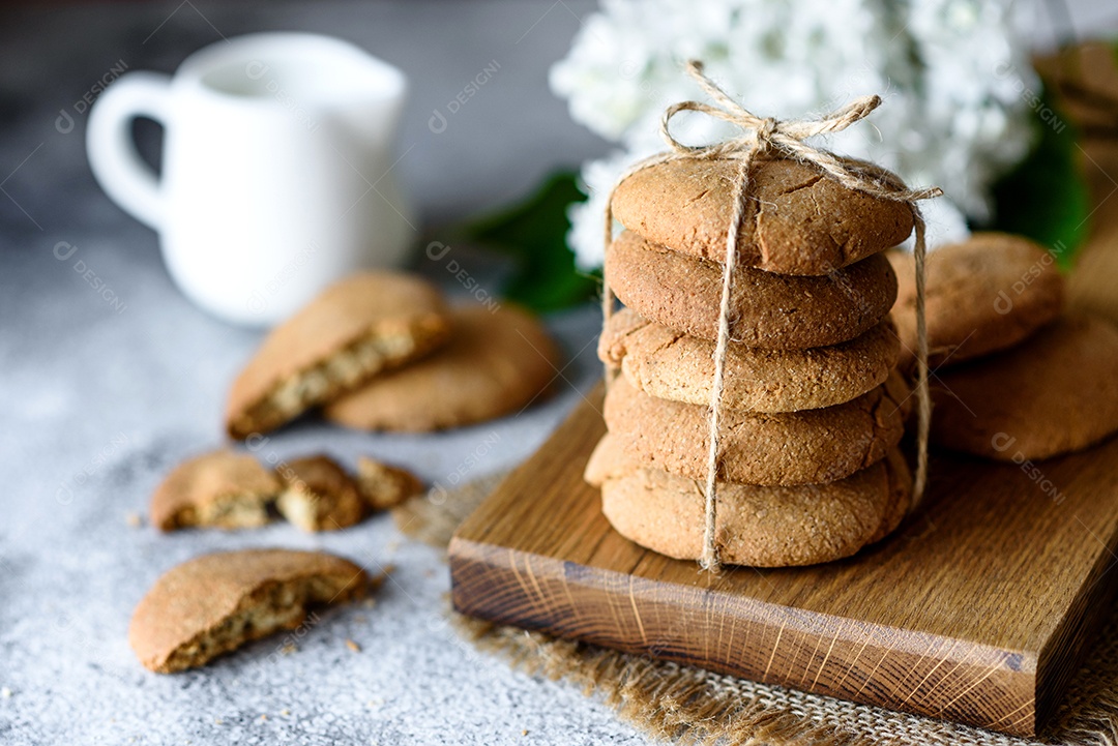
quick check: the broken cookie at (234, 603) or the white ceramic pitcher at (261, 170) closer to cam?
the broken cookie
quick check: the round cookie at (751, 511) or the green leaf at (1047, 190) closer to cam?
the round cookie
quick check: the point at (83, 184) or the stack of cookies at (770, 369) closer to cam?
the stack of cookies at (770, 369)
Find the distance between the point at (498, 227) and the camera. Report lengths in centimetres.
58.0 centimetres
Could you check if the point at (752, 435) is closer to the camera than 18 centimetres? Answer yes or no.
no
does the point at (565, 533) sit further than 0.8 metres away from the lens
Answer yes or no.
no
